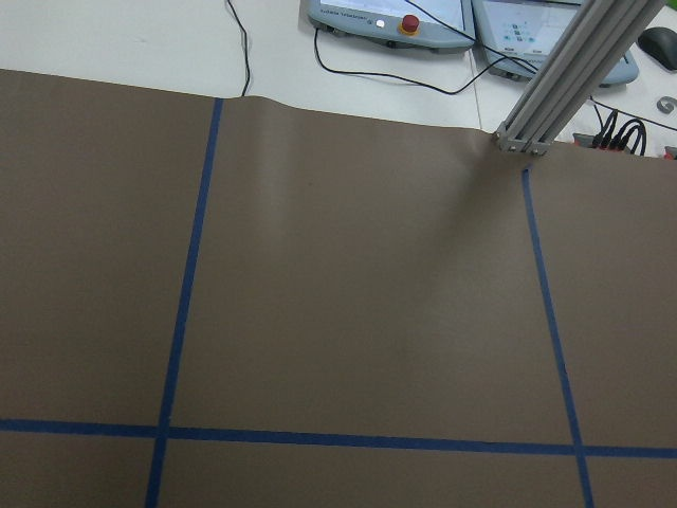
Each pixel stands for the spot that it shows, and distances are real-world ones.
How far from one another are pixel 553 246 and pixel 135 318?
1.566ft

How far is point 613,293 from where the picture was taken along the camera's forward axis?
579mm

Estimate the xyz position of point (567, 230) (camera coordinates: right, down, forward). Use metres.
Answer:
(0.284, -0.033, 0.611)

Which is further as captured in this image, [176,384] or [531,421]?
[531,421]

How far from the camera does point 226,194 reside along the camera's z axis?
1.816 ft

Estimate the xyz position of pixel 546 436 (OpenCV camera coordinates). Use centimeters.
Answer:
(20.6, 17.9, 48.9)

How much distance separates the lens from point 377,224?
0.568 m

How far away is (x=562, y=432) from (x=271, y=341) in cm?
30.6

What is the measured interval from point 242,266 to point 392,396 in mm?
203

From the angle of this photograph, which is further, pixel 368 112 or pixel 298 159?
pixel 368 112

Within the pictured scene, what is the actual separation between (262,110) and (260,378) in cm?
33.1

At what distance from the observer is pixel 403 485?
44.6cm

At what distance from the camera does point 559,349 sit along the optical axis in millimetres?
535

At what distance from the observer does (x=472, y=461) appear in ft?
1.527

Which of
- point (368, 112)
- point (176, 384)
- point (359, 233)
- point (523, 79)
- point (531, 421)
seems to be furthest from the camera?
point (523, 79)

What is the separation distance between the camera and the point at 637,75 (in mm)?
901

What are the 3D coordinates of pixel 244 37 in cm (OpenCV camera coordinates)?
(-15.7, -36.5, 81.8)

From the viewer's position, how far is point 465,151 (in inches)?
25.21

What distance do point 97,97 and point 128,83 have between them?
168 mm

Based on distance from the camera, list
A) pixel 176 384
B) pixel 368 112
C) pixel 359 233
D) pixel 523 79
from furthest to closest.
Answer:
pixel 523 79 → pixel 368 112 → pixel 359 233 → pixel 176 384

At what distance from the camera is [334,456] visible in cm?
44.8

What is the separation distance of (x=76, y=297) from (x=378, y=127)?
0.401m
